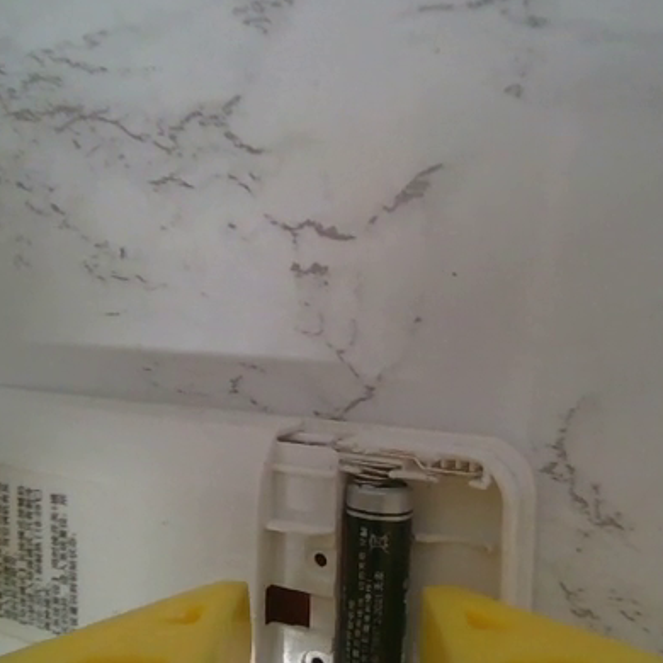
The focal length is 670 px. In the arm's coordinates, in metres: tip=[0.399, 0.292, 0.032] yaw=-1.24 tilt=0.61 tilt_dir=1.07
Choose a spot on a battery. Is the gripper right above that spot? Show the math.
Battery: pixel (374, 609)
Going straight down, the gripper lands at: (344, 610)
Offset right in the image ≈ 0.004 m
Offset up in the image ≈ 0.001 m
Image right, in the arm's axes = (cos(yaw), sin(yaw)) = (cos(-1.24), sin(-1.24)) = (0.325, -0.946)
Image up, in the arm's axes = (-sin(yaw), cos(yaw)) = (0.946, 0.325)
Move = offset right × image right + offset up × image up = 0.004 × (0.325, -0.946) + 0.001 × (0.946, 0.325) = (0.002, -0.003) m
Target = tip + move = (0.399, 0.292) + (0.002, -0.003) = (0.401, 0.289) m
Distance to move = √(0.002² + (-0.003)²) = 0.004 m
Lined up (within 0.02 m)? 0.004 < 0.02, so yes
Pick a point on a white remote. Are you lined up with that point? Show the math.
White remote: pixel (111, 473)
Going straight down, the gripper lands at: (344, 610)
Offset right in the image ≈ -0.042 m
Offset up in the image ≈ 0.017 m
Image right, in the arm's axes = (cos(yaw), sin(yaw)) = (cos(-1.24), sin(-1.24)) = (0.325, -0.946)
Image up, in the arm's axes = (-sin(yaw), cos(yaw)) = (0.946, 0.325)
Move = offset right × image right + offset up × image up = -0.042 × (0.325, -0.946) + 0.017 × (0.946, 0.325) = (0.002, 0.045) m
Target = tip + move = (0.399, 0.292) + (0.002, 0.045) = (0.401, 0.337) m
Distance to move = √(0.002² + 0.045²) = 0.045 m
Lined up (within 0.02 m)? 0.045 ≥ 0.02, so no
